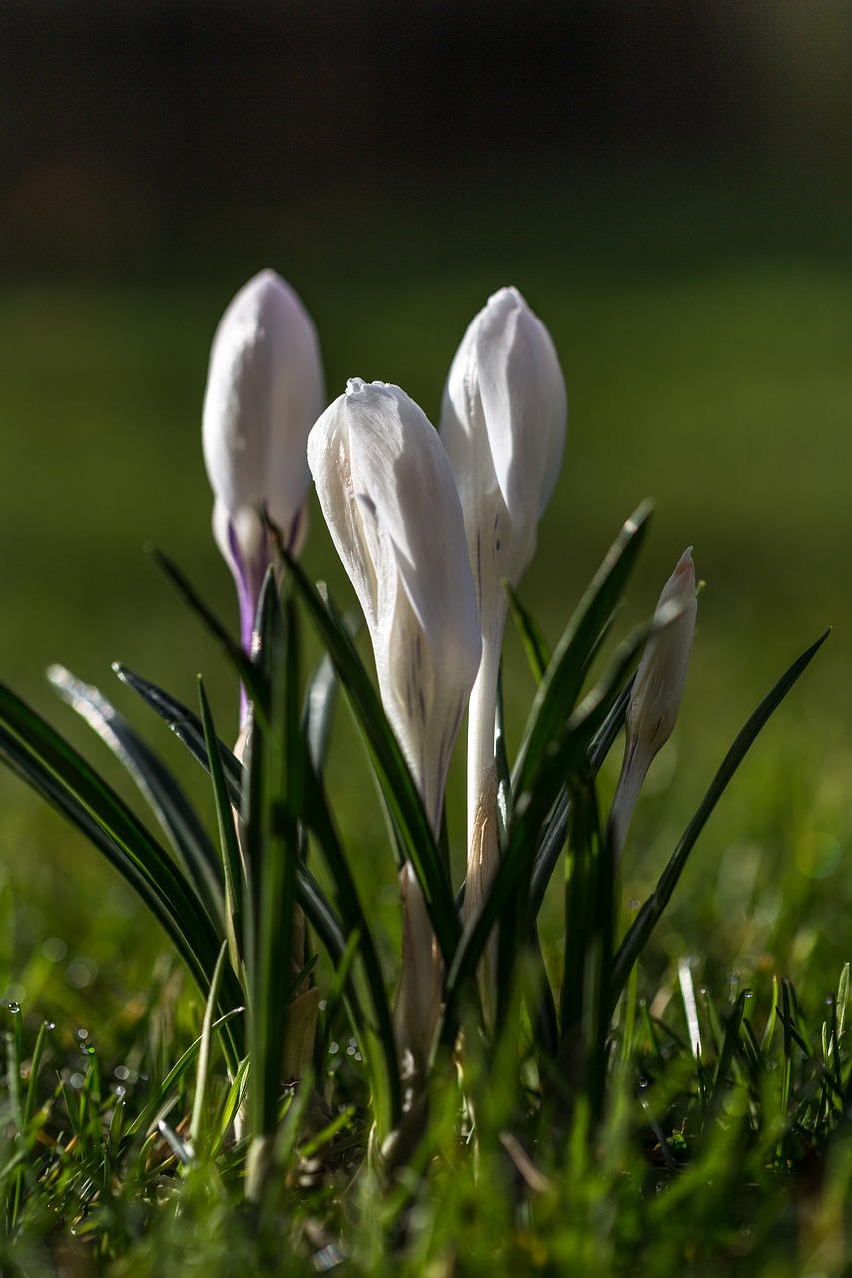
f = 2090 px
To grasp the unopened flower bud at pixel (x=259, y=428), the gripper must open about 1.5cm.
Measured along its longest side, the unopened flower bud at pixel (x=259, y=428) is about 5.4cm.
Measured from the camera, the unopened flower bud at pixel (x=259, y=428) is 29.6cm away.
